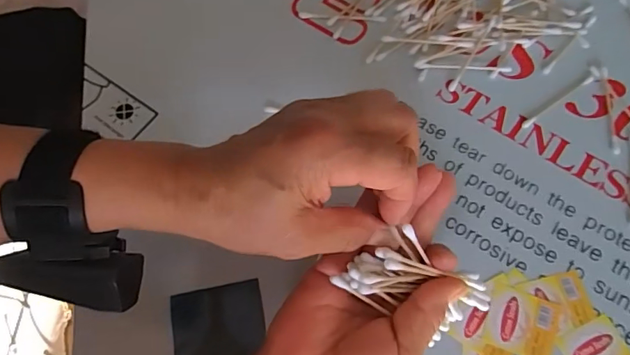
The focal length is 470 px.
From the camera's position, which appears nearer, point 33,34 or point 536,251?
point 536,251

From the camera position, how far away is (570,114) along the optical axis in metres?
0.35

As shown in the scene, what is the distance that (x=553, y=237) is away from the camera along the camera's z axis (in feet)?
1.05

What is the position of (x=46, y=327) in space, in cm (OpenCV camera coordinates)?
(-42.4, 23.8, 75.9)

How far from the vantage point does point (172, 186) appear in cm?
22.3

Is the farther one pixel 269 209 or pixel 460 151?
pixel 460 151

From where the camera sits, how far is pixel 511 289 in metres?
0.31

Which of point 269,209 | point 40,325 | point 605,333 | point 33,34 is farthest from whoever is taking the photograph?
point 40,325

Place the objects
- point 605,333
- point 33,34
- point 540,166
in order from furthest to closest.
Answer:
point 33,34
point 540,166
point 605,333

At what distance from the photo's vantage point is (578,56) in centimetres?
36.4

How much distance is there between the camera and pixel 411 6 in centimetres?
38.4

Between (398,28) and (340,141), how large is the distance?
0.715ft

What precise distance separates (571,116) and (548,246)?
0.346 ft

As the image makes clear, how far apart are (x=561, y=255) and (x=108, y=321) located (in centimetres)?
36.9

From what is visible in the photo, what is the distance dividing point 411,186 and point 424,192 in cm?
3.8

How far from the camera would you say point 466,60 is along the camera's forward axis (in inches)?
14.53

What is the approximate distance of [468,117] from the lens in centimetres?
35.6

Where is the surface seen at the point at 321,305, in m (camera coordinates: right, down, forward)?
(0.003, 0.069, 0.252)

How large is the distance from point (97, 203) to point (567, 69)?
0.34 meters

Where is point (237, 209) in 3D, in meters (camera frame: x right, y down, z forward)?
(-0.035, 0.015, 0.215)

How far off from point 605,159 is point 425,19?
17.3cm

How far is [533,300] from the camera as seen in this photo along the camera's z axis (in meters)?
0.30

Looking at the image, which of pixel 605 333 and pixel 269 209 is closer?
pixel 269 209
